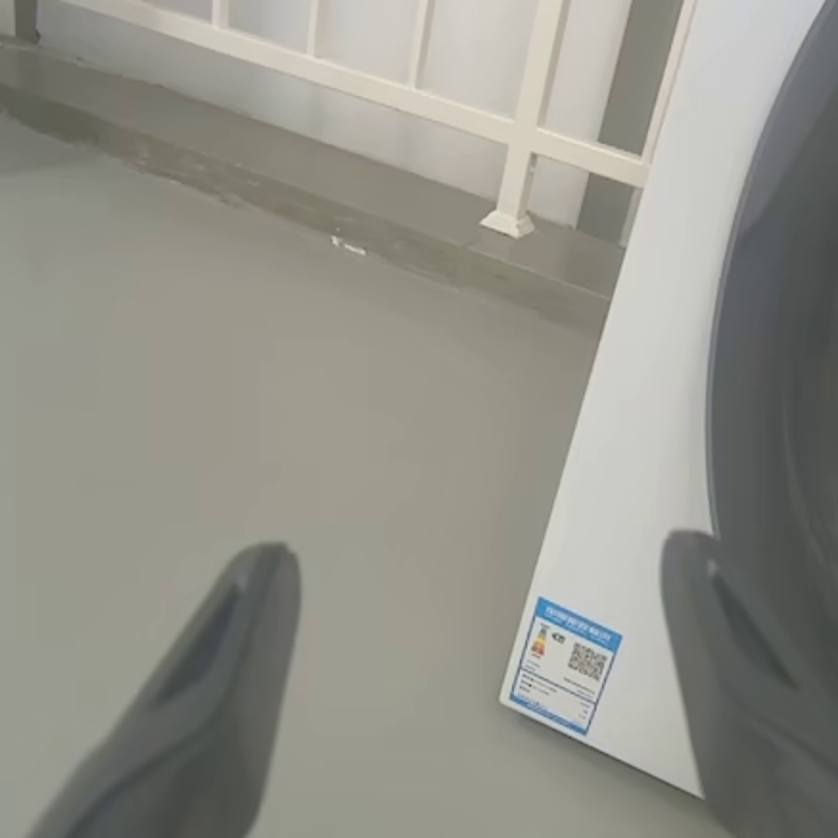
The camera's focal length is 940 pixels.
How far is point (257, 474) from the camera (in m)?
0.970
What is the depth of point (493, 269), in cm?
144.1
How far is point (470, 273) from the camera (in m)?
1.464
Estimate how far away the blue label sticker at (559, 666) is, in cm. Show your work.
Physical span ≈ 6.7 cm
Edges: (519, 650), (605, 684)
Span in the image = √((605 - 519)² + (684 - 650)²) = 92 px
Distance = focal length × physical span / span in the image = 940 × 6.7 / 92 = 68.5 cm
